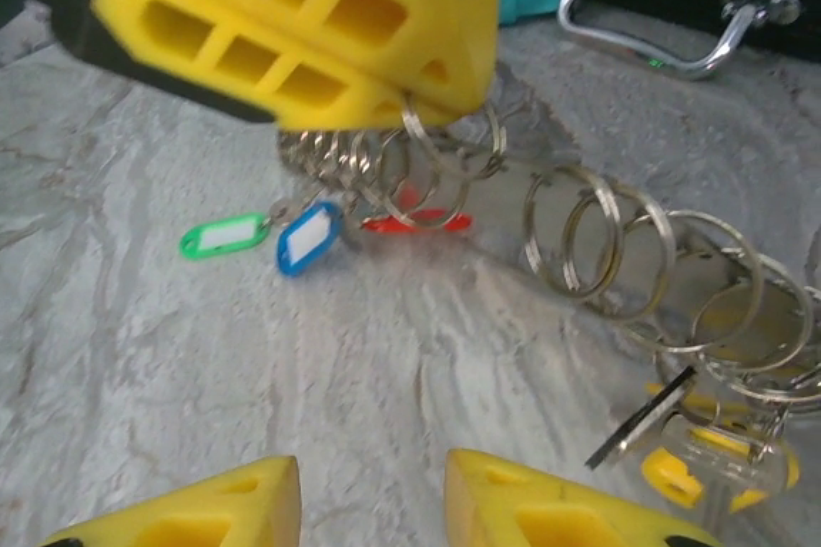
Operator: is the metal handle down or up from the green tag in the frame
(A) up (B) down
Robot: (A)
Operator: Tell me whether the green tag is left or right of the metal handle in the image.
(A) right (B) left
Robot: (B)
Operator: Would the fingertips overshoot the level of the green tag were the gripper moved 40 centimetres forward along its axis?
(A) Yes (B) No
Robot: (A)
